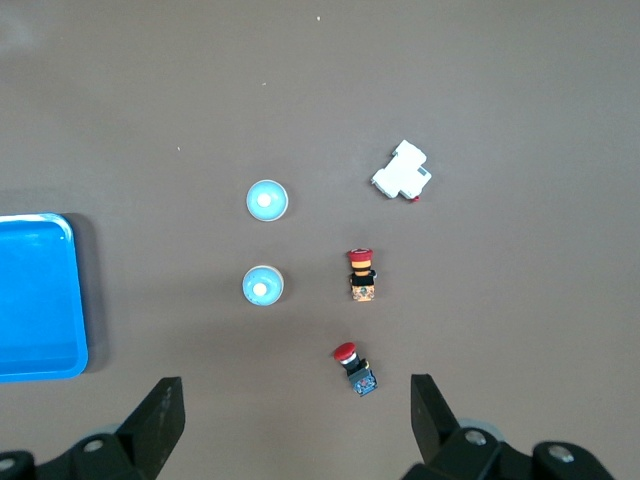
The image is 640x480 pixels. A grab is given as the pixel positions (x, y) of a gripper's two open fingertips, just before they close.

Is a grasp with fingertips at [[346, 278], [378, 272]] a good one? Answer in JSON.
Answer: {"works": true}

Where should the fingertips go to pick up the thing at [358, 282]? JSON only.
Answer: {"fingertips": [[344, 275], [380, 272]]}

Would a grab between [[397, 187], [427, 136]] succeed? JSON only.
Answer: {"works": false, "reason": "finger_hits_object"}

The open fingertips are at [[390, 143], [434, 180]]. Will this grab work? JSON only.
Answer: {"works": true}

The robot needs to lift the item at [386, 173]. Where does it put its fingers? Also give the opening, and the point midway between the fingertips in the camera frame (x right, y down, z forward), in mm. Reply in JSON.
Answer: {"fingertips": [[382, 159], [424, 194]], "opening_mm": 84, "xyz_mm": [125, -99, 592]}

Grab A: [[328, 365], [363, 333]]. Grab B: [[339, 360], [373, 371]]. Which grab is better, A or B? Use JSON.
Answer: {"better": "A", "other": "too_narrow"}

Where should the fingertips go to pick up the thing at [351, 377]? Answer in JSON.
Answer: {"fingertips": [[341, 374], [372, 356]]}

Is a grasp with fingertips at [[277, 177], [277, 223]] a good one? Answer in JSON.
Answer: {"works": true}

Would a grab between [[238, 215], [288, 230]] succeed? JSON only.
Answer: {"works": false, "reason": "slips"}

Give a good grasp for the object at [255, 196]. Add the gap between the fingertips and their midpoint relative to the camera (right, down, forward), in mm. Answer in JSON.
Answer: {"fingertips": [[265, 226], [270, 174]], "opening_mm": 81, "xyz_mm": [-83, -63, 599]}

